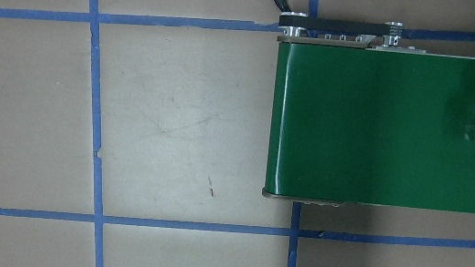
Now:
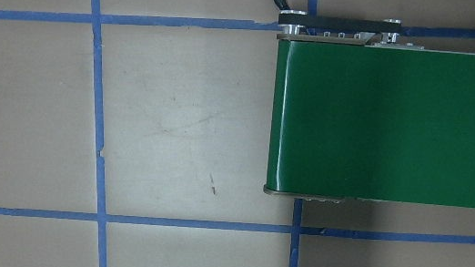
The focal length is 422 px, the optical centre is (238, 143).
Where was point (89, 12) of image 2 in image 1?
[87, 11]
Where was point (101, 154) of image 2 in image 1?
[98, 155]
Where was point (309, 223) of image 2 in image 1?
[308, 226]
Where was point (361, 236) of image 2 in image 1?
[360, 239]
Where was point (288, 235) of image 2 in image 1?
[287, 238]
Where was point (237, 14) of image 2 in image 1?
[236, 14]
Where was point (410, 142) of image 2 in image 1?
[411, 146]
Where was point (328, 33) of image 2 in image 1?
[329, 35]
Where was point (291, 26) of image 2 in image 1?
[292, 28]
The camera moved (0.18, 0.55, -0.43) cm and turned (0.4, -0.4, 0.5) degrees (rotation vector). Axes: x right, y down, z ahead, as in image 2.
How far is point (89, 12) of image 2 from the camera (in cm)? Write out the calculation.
In image 1: (87, 11)
Lens distortion: small
Corrected for the turn = (87, 11) rotated by (-0.4, 0.4, -0.5) degrees = (90, 16)
Parallax in y = 16 − 12 = 4 px, too small to triangulate
Estimated depth ≈ 47.0 cm
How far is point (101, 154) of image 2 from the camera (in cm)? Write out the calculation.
In image 1: (98, 155)
Lens distortion: small
Corrected for the turn = (98, 155) rotated by (-0.4, 0.4, -0.5) degrees = (101, 159)
Parallax in y = 159 − 154 = 5 px, too small to triangulate
Estimated depth ≈ 50.7 cm
